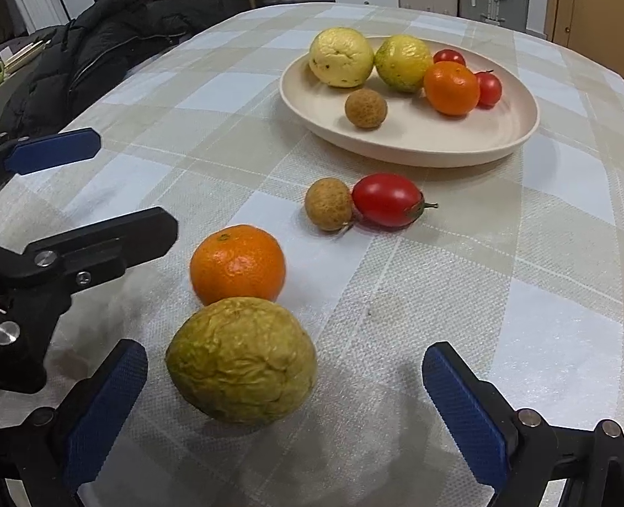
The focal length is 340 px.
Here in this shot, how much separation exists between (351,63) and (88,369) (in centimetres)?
27.0

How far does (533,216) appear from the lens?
0.564ft

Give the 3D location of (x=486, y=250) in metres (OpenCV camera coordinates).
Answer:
(0.093, -0.002, 0.163)

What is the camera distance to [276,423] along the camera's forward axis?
124mm

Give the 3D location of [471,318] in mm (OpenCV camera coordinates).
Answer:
(74, 30, 142)

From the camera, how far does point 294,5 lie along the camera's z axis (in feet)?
1.652

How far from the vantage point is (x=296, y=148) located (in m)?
0.227

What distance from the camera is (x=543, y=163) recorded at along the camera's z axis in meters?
0.198

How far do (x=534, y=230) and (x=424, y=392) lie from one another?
0.380 feet

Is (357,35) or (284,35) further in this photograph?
(284,35)

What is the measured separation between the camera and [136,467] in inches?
4.41

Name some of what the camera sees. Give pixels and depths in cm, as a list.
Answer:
- red tomato [387, 199]: 16.2 cm
- wrinkled yellow-green fruit [242, 359]: 9.4 cm
- longan [328, 204]: 16.3 cm
- cream plate [462, 142]: 21.3 cm
- dark jacket [92, 53]: 54.7 cm

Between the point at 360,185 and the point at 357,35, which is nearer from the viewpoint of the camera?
the point at 360,185

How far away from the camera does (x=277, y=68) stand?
0.315 metres

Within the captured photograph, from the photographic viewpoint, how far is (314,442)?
118 millimetres

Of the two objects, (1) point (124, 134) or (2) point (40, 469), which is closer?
(2) point (40, 469)

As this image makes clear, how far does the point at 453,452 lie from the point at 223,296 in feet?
0.368

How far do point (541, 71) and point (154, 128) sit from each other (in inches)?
17.33
